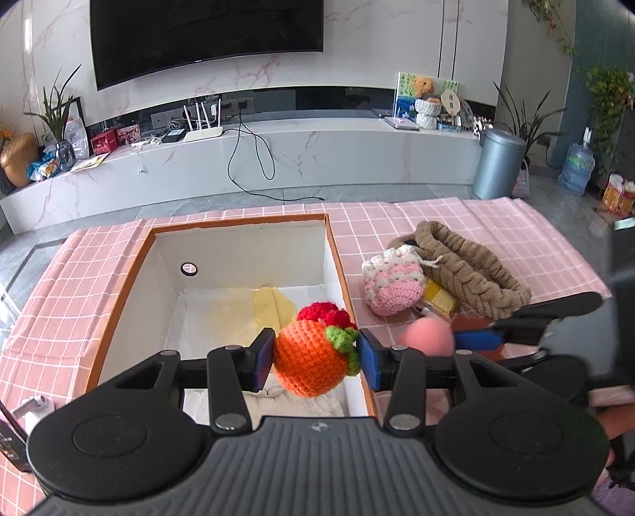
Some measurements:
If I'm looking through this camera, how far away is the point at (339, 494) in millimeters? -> 38 mm
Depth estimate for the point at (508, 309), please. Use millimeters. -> 309 mm
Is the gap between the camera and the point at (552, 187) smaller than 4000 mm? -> yes
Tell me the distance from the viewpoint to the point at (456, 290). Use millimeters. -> 349 mm
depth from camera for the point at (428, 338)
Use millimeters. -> 227 mm
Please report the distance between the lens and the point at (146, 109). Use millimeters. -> 1300 mm
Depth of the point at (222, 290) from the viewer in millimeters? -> 394 mm
